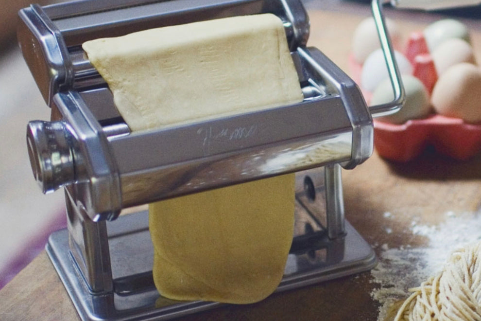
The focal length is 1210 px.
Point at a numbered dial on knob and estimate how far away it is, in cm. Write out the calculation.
Pixel: (50, 154)
Opposite edges: (43, 121), (57, 188)
Size in pixels = sqrt((57 - 43)^2 + (188 - 121)^2) = 68 px
Physical size: about 4.1 cm
Depth = focal length * physical size / size in pixels = 1210 * 4.1 / 68 = 73.0 cm
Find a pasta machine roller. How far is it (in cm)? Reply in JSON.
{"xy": [200, 147], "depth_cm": 73.3}
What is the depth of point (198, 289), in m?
0.80
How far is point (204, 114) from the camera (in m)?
0.75
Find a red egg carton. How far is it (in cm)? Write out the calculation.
Pixel: (430, 125)
Opposite edges: (350, 58), (473, 154)
Size in pixels = sqrt((473 - 350)^2 + (154 - 58)^2) = 156 px
Physical size: about 12.5 cm
Depth = focal length * physical size / size in pixels = 1210 * 12.5 / 156 = 97.0 cm
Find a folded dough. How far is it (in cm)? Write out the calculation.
Pixel: (194, 92)
Opposite edges: (190, 24), (234, 302)
Size in pixels = sqrt((234 - 190)^2 + (302 - 24)^2) = 281 px
Physical size: about 18.1 cm
Depth = focal length * physical size / size in pixels = 1210 * 18.1 / 281 = 77.9 cm
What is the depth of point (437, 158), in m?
0.98
